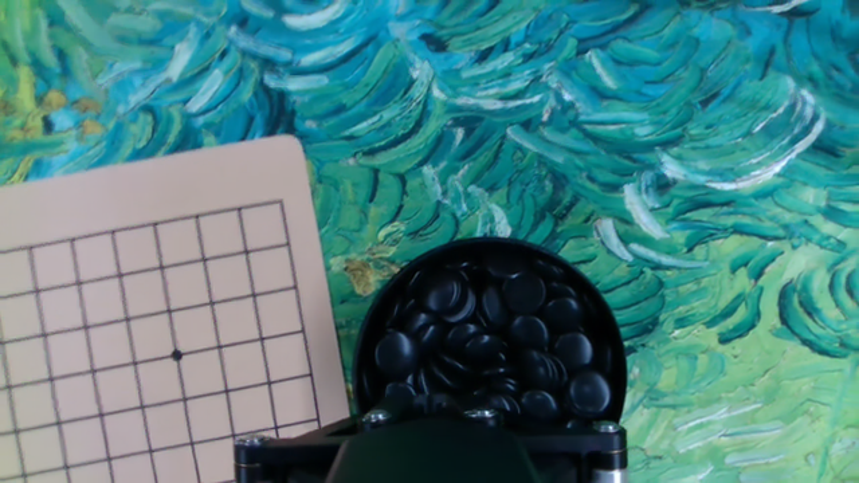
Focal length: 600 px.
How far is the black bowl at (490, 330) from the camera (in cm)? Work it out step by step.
Physical span ≈ 12.4 cm
Edges: (365, 320), (621, 338)
Span in pixels = √((621 − 365)² + (338 − 320)²) = 257 px
Depth = focal length × physical span / span in pixels = 600 × 12.4 / 257 = 28.9 cm
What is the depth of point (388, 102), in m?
0.333
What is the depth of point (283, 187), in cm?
33.2
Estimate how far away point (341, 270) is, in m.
0.332
